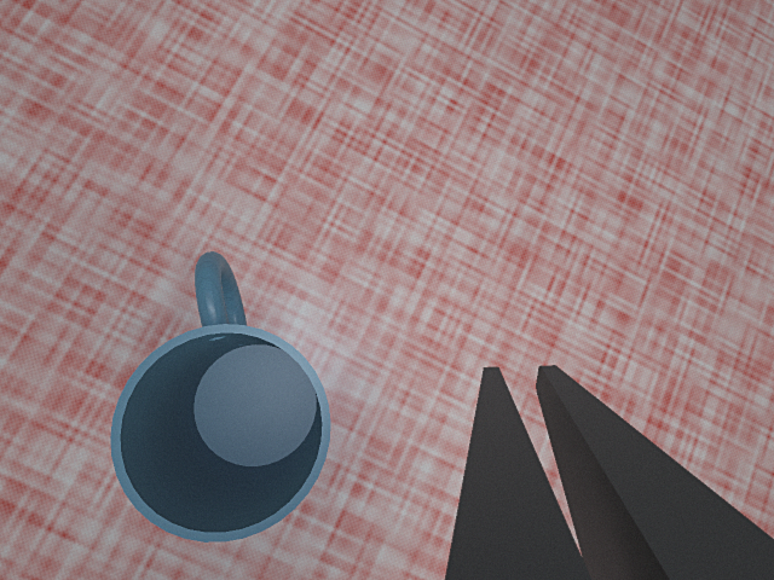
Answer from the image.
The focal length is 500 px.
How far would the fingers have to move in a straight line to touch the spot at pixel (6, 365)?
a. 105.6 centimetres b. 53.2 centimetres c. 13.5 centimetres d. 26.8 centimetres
d.
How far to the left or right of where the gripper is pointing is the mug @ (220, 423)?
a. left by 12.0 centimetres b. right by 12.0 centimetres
a.
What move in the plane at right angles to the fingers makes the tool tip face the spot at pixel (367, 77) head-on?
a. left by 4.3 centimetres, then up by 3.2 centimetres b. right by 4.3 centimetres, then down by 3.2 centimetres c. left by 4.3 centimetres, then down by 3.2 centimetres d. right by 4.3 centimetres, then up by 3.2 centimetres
a.
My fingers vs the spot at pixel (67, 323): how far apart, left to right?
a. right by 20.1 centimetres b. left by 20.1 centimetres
b.
